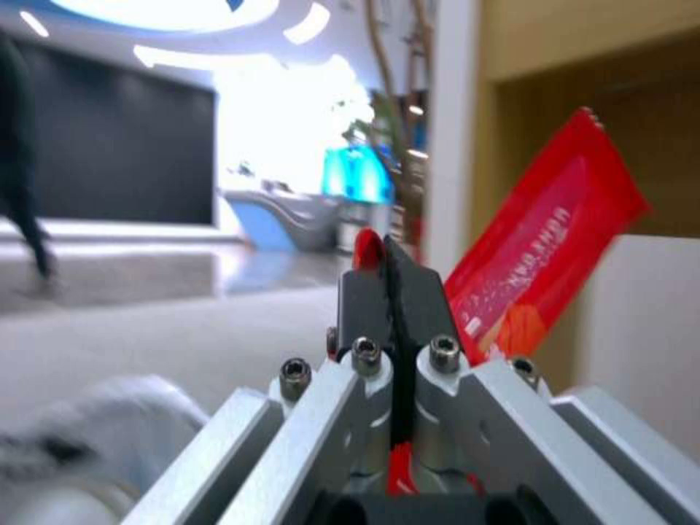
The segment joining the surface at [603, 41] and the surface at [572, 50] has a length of 2.4 centimetres.
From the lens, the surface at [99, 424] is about 27.1 centimetres away.
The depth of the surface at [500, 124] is 38.4 centimetres.
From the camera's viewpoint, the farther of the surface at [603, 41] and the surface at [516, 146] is the surface at [516, 146].
